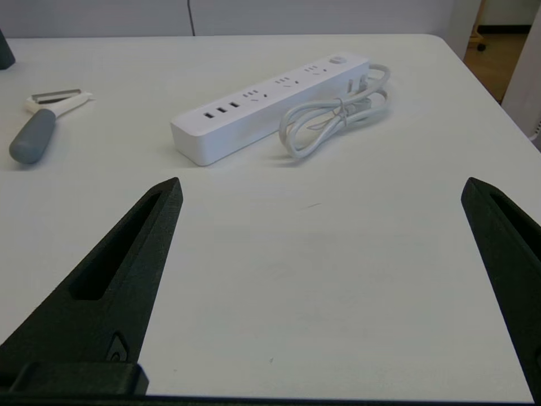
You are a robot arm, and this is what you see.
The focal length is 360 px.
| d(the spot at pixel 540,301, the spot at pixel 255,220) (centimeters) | 24.2 |
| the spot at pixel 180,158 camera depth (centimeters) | 37.8 |
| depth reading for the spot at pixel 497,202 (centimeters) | 11.0 |
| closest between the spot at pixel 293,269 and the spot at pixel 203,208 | spot at pixel 293,269 |
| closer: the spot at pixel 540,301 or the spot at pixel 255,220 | spot at pixel 540,301 |
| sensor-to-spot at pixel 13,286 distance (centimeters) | 27.9 |
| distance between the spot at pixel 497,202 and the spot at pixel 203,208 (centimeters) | 25.3 |
